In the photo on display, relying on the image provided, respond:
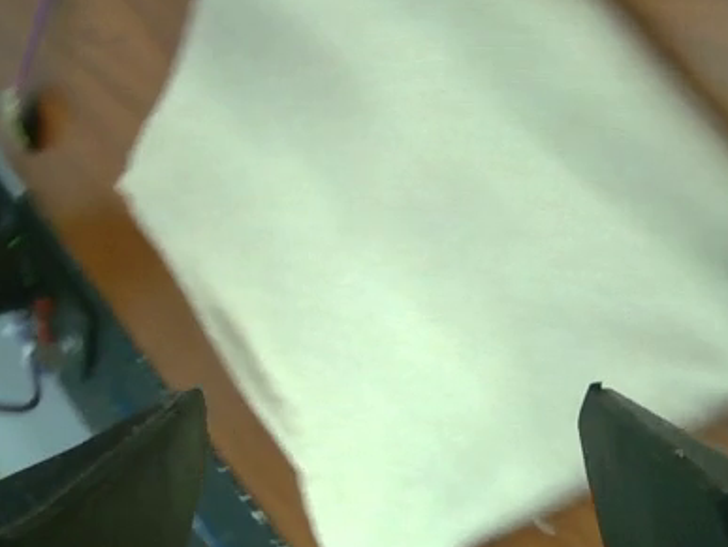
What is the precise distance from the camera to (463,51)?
9.22 inches

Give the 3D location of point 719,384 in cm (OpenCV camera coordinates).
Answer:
(9.5, 3.0, 19.2)

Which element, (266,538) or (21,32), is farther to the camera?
(21,32)

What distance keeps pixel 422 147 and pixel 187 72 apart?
144 mm

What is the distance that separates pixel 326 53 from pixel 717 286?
0.163m

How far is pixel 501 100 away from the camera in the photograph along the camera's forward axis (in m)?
0.228

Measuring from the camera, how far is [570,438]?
23.3 centimetres

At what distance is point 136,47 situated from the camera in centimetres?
39.1

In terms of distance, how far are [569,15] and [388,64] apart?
7.1cm

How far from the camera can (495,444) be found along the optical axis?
0.848 feet

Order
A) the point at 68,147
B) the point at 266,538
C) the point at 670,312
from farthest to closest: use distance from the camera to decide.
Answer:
the point at 68,147 > the point at 266,538 > the point at 670,312

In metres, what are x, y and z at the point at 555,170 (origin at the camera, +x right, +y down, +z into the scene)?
(0.057, -0.031, 0.220)

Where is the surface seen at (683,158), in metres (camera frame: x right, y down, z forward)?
(0.084, -0.030, 0.192)

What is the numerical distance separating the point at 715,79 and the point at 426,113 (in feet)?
0.314

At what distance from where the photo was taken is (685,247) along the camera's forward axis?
19.6 centimetres

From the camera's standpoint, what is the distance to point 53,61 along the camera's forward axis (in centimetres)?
47.1

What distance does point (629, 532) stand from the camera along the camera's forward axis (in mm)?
117

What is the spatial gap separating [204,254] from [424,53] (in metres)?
0.175

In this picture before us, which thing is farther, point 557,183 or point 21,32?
point 21,32

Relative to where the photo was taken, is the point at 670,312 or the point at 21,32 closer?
the point at 670,312

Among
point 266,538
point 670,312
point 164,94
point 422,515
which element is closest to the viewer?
point 670,312

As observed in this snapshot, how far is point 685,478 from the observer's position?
0.307 feet

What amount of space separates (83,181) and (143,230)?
0.253ft
